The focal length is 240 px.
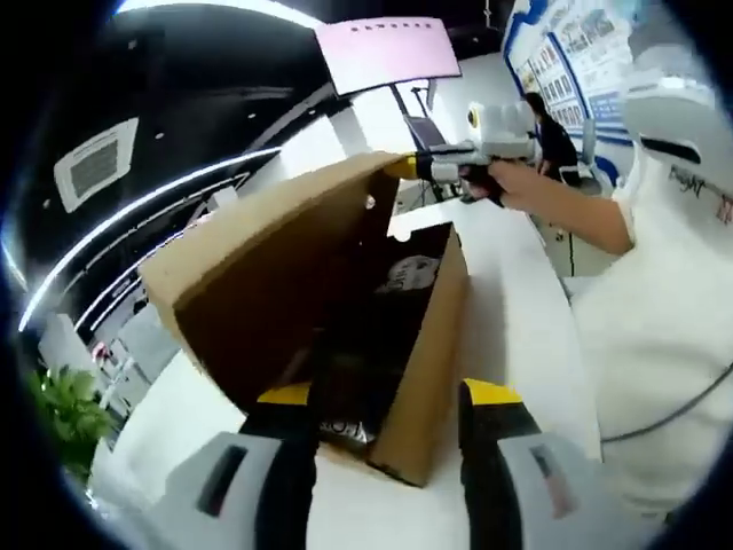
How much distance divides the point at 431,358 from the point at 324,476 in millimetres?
155

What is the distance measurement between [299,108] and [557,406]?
197.26 inches

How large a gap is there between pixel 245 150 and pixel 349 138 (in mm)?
2284

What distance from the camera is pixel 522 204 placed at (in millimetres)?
270

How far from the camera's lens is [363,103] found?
4.099 m

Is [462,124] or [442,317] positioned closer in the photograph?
[442,317]

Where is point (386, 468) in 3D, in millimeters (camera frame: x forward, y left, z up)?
(98, -1, -100)

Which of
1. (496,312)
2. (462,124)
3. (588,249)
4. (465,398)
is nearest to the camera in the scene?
(465,398)

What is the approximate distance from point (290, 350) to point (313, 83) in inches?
173.44

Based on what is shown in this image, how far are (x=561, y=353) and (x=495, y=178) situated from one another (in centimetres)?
21.7

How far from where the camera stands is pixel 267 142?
13.840ft

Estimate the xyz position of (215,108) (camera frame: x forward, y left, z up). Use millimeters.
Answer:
(1971, 2229, 2226)

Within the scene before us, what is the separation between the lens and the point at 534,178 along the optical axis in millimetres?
240

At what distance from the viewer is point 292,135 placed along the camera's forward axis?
457.1 cm

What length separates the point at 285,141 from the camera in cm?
466.5

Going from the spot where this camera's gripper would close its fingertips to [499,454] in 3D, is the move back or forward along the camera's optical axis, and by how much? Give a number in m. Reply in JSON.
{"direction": "back", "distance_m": 0.073}

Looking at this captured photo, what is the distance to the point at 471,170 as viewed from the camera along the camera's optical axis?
0.845 feet

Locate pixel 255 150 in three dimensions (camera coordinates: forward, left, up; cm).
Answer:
(415.4, 280.3, 274.8)

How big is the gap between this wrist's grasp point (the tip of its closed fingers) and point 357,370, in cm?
7.1

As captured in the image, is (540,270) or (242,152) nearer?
(540,270)

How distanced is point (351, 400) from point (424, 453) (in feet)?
0.224

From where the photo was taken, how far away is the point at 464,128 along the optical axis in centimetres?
383.2

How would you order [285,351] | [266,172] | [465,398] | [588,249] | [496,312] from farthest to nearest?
[266,172], [588,249], [496,312], [285,351], [465,398]

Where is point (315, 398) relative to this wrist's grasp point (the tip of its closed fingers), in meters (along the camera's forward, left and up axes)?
(-0.028, 0.029, -0.004)

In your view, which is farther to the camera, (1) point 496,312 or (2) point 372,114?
(2) point 372,114

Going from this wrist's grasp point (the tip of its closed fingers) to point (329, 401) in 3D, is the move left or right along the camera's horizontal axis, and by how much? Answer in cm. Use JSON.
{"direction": "left", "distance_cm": 4.1}

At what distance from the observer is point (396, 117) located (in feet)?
13.578
